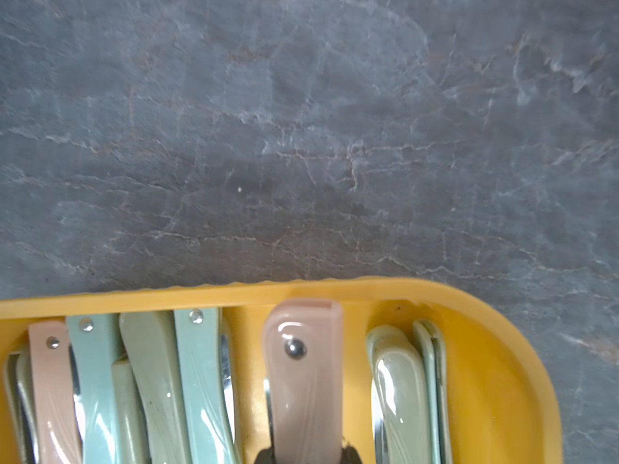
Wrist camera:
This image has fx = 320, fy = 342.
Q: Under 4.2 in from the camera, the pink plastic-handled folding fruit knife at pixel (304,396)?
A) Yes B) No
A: A
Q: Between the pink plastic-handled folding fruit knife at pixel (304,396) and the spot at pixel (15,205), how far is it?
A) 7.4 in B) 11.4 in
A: A
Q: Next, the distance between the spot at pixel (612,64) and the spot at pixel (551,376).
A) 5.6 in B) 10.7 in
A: A
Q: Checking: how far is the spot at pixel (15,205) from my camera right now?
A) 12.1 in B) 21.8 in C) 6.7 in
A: C
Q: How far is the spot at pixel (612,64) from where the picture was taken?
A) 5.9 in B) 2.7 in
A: A
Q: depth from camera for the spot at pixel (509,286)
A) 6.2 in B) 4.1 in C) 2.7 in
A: A
